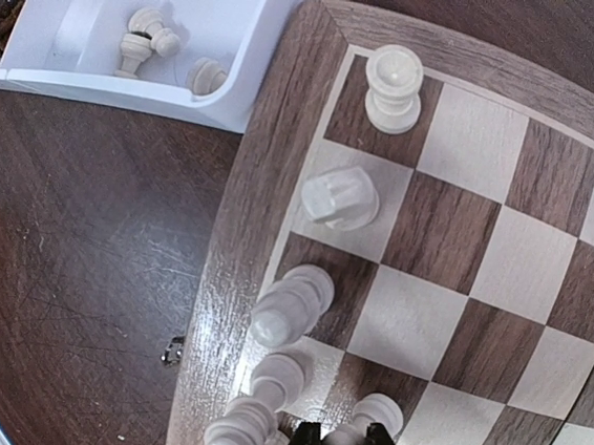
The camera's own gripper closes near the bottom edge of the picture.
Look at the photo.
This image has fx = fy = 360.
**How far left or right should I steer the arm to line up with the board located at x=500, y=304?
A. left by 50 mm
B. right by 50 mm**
B.

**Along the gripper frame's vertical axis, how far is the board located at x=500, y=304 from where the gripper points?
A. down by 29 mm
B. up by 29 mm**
B.

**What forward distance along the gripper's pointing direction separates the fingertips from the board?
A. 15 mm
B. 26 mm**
B.

